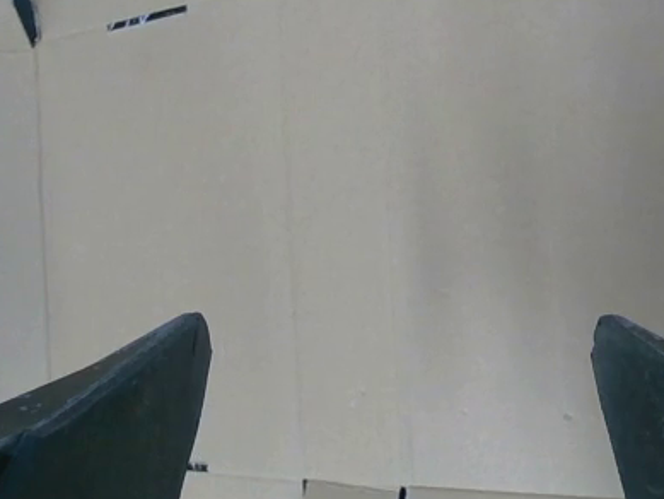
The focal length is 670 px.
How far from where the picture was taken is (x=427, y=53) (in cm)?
31.2

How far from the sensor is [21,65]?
446 mm

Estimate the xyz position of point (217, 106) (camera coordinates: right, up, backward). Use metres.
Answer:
(-0.061, 0.077, -0.371)

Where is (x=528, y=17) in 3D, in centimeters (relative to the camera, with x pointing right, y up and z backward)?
(8.7, 10.3, -28.9)

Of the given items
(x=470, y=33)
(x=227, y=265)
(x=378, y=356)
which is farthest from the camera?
(x=227, y=265)

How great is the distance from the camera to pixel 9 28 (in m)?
0.442

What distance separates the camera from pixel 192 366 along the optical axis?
0.142 metres

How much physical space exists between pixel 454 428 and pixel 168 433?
0.202m

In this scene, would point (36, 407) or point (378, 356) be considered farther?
point (378, 356)

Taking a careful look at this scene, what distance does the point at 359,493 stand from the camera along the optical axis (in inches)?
12.92

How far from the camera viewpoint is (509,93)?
0.961 feet

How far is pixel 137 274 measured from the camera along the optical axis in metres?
0.398

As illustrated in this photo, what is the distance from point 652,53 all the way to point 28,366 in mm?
396

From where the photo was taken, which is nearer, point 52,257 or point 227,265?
point 227,265

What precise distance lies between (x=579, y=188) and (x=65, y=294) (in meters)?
0.310

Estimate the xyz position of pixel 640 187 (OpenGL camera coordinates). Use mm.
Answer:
(128, 26, -266)

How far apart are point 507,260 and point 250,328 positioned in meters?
0.143

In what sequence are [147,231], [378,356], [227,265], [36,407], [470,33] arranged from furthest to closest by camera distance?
[147,231]
[227,265]
[378,356]
[470,33]
[36,407]

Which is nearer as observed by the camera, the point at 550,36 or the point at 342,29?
the point at 550,36

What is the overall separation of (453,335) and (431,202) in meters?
0.063

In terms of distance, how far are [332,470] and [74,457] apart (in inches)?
10.13

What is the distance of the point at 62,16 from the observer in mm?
429

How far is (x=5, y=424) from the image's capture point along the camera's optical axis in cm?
9.1
